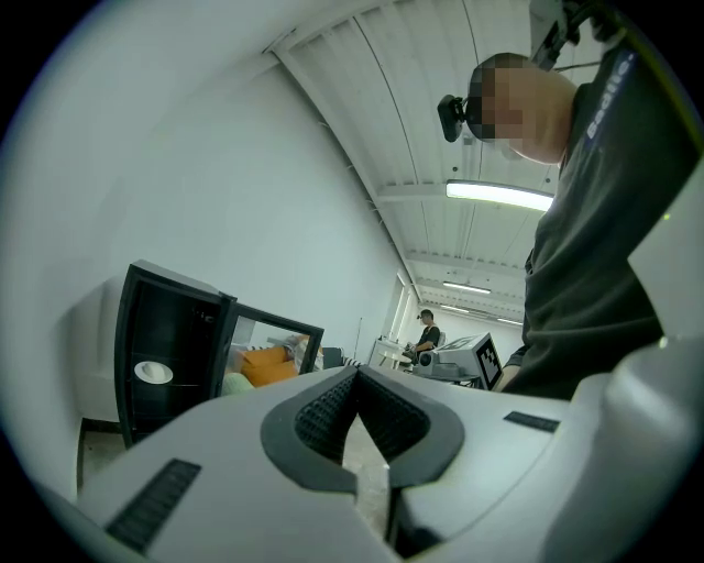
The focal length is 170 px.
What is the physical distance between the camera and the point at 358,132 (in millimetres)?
1446

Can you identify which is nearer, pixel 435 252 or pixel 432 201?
pixel 432 201

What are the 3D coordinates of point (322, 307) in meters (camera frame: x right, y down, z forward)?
(-0.347, 0.290, 1.825)

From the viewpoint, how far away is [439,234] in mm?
2734

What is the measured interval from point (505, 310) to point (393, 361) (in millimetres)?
3579

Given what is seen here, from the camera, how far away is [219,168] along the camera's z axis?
2.448 ft

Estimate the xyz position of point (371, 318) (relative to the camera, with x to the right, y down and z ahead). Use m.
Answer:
(0.309, 0.659, 2.910)

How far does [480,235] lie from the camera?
7.571ft

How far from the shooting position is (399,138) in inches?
54.02

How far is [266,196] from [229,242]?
0.443m

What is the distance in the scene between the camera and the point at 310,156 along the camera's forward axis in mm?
1316

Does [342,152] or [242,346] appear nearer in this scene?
[242,346]

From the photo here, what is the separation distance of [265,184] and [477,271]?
146.18 inches

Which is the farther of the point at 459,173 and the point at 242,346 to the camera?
the point at 459,173

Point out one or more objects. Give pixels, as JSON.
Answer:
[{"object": "fridge", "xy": [165, 353]}, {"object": "plate", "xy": [153, 374]}]

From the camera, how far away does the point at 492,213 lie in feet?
5.886

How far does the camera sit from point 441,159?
143.9 centimetres

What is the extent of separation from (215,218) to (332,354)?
1847 mm
